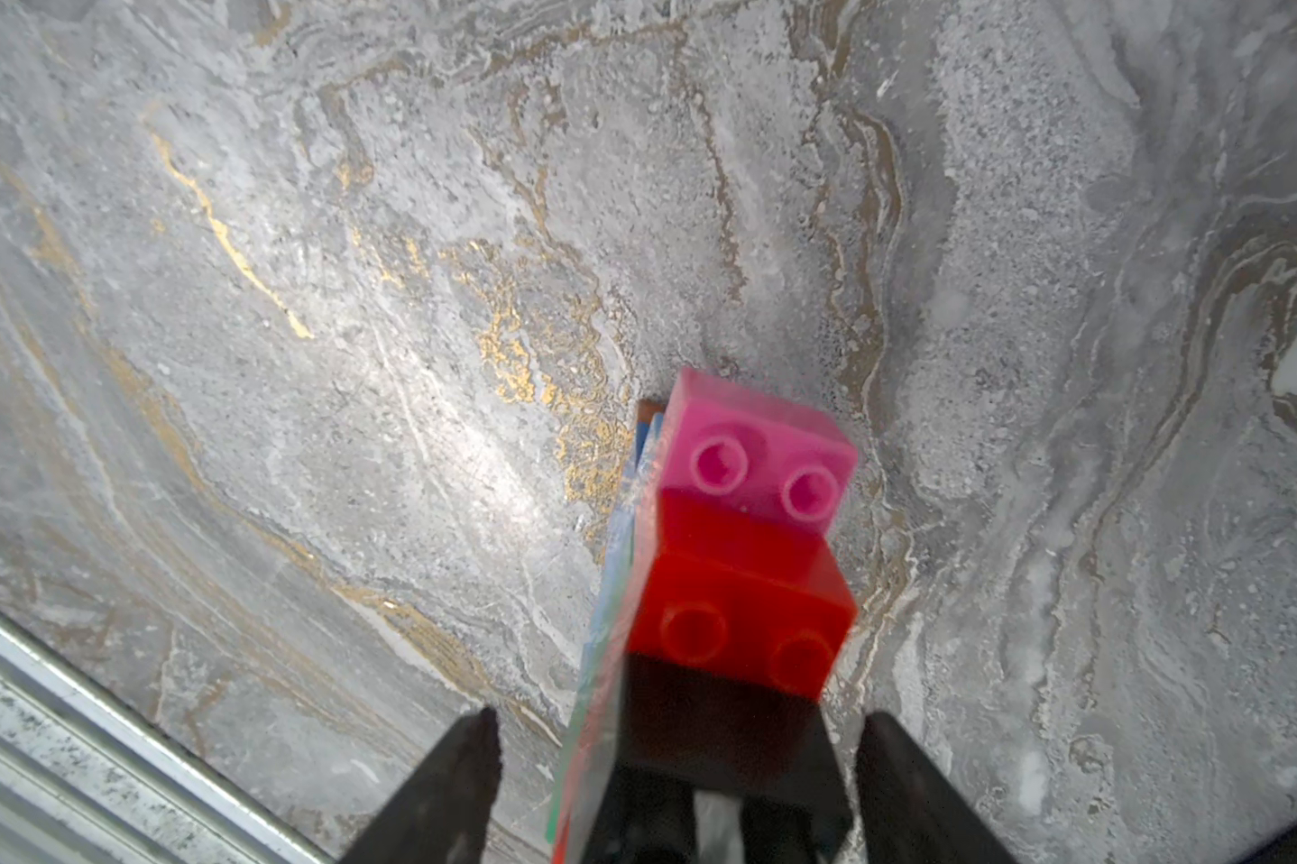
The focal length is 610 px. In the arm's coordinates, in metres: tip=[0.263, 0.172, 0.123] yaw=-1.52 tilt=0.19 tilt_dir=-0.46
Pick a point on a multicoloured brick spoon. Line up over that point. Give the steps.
Multicoloured brick spoon: at (742, 589)
Spot straight below the gripper: (684, 752)
Offset right in the image ≈ 0.010 m
Offset up in the image ≈ 0.020 m
Image right, in the arm's axes = (cos(yaw), sin(yaw)) = (cos(-1.52), sin(-1.52)) = (0.051, -0.999)
Image up, in the arm's axes = (-sin(yaw), cos(yaw)) = (0.999, 0.051)
Move = offset right × image right + offset up × image up = 0.010 × (0.051, -0.999) + 0.020 × (0.999, 0.051) = (0.020, -0.009) m
Goal = tip + move = (0.263, 0.172) + (0.020, -0.009) = (0.283, 0.163) m
Distance to move = √(0.020² + (-0.009)²) = 0.022 m
Lined up already (within 0.02 m)? 0.022 ≥ 0.02, so no
